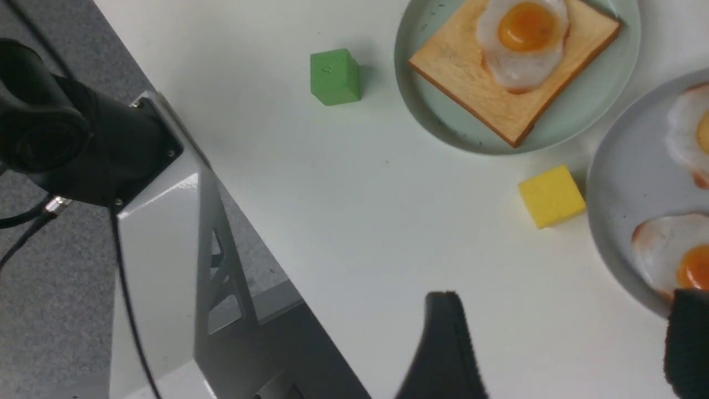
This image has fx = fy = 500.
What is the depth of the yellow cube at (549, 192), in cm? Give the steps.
Physical size: about 3.6 cm
Edge pixels: (541, 174), (563, 221)
Size in the image = sqrt((563 - 541)^2 + (221 - 174)^2) = 52 px
Depth = focal length * physical size / size in the image = 500 * 3.6 / 52 = 34.6 cm
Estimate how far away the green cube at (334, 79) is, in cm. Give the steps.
Physical size: about 4.6 cm
Edge pixels: (333, 50), (336, 104)
Size in the image = sqrt((336 - 333)^2 + (104 - 50)^2) = 54 px
Depth = focal length * physical size / size in the image = 500 * 4.6 / 54 = 42.6 cm
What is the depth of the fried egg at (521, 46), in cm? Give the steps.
Physical size: about 6.1 cm
Edge pixels: (481, 46), (563, 46)
Size in the image = 563 - 481 = 82 px
Depth = focal length * physical size / size in the image = 500 * 6.1 / 82 = 37.2 cm
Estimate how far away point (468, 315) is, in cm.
39.4
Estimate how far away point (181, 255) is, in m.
0.502
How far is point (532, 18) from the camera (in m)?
0.385
